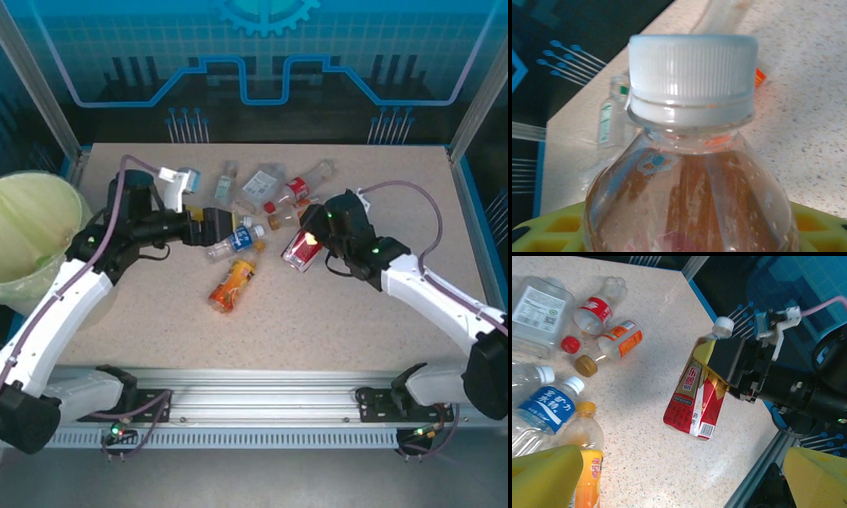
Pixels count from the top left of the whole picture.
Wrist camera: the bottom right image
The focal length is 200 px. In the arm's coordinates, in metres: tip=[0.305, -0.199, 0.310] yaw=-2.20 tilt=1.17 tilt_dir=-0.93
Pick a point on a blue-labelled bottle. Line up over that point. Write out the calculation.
Blue-labelled bottle: at (545, 408)
Going straight down, the gripper lands at: (566, 499)
Gap right in the image: about -0.068 m
Gap up in the image: about 0.099 m
Image right, in the arm's axes = (cos(yaw), sin(yaw)) = (cos(-2.20), sin(-2.20)) = (-0.589, -0.808)
Image up, in the arm's axes = (-sin(yaw), cos(yaw)) = (0.808, -0.589)
Move = gap right * image right + gap up * image up = -0.068 * (-0.589, -0.808) + 0.099 * (0.808, -0.589) = (0.120, -0.003) m
Goal = tip + move = (0.305, -0.199) + (0.120, -0.003) = (0.425, -0.202) m
Distance to move = sqrt(0.120^2 + (-0.003)^2) = 0.120 m
Lined up to begin with (within 0.02 m)? 0.120 >= 0.02, so no
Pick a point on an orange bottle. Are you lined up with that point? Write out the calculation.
Orange bottle: at (588, 467)
Going straight down, the gripper lands at: (566, 499)
Gap right in the image: about 0.006 m
Gap up in the image: about 0.036 m
Image right, in the arm's axes = (cos(yaw), sin(yaw)) = (cos(-2.20), sin(-2.20)) = (-0.589, -0.808)
Image up, in the arm's axes = (-sin(yaw), cos(yaw)) = (0.808, -0.589)
Move = gap right * image right + gap up * image up = 0.006 * (-0.589, -0.808) + 0.036 * (0.808, -0.589) = (0.026, -0.026) m
Goal = tip + move = (0.305, -0.199) + (0.026, -0.026) = (0.331, -0.225) m
Distance to move = sqrt(0.026^2 + (-0.026)^2) = 0.037 m
Lined up (within 0.02 m)? 0.037 >= 0.02, so no
